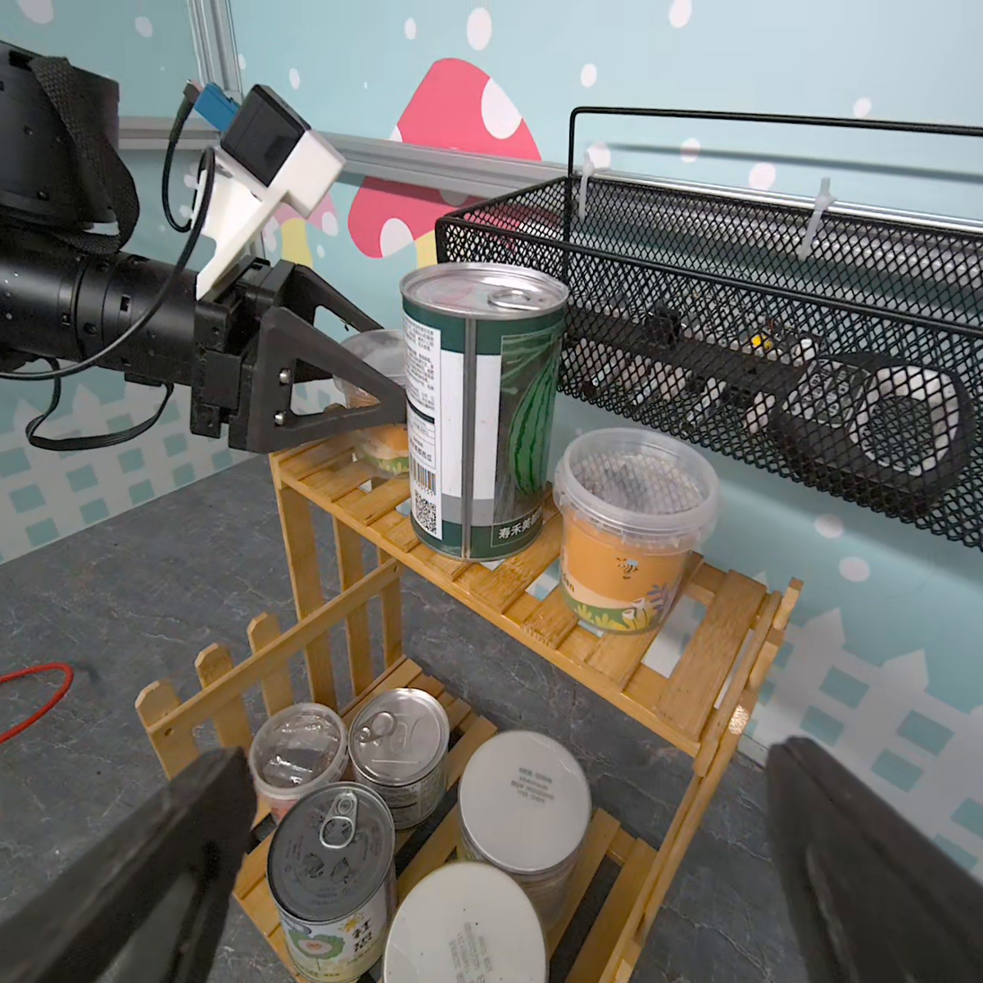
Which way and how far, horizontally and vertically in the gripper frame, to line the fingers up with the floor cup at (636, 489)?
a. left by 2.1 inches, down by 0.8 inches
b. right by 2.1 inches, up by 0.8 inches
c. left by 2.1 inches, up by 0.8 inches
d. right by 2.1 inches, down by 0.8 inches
d. right by 2.1 inches, down by 0.8 inches
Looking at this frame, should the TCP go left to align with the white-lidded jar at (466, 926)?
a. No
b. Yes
b. Yes
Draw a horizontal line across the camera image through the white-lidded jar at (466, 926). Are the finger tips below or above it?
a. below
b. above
b. above
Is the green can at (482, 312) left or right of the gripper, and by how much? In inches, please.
left by 0.5 inches
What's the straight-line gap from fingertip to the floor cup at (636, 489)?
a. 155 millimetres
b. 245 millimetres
a. 155 millimetres
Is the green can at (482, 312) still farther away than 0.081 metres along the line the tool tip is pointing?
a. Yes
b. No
a. Yes
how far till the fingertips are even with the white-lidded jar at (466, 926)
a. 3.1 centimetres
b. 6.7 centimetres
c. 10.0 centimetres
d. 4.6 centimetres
c. 10.0 centimetres
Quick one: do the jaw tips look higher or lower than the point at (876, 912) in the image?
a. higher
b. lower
a. higher
